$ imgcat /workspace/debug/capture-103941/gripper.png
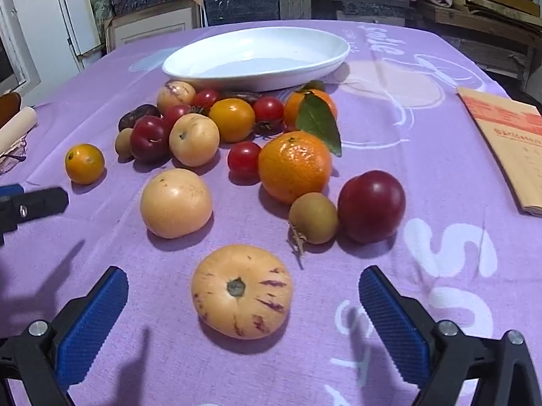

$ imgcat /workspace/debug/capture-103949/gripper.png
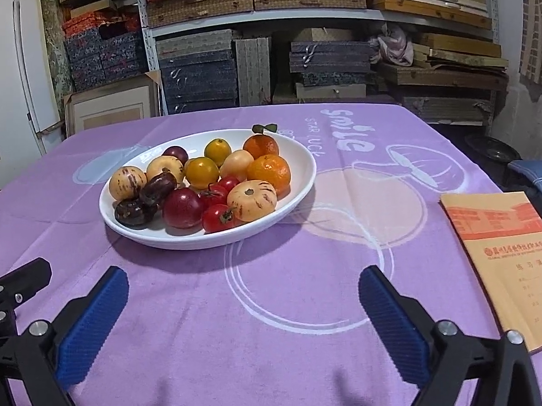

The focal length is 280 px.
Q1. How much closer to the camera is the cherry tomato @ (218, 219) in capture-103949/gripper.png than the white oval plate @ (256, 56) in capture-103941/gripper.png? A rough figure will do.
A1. 0.16 meters

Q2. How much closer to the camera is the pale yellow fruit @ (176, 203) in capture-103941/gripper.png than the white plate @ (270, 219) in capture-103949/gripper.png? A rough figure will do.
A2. 0.07 meters

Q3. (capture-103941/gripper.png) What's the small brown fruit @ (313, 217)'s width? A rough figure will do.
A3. about 0.03 meters

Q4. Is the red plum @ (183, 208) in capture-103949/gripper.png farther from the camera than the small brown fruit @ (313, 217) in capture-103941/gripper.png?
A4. yes

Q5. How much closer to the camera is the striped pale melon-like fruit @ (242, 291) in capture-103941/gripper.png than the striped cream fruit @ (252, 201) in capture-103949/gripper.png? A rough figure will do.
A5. 0.14 meters

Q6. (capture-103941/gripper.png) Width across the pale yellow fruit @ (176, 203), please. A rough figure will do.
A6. about 0.04 meters

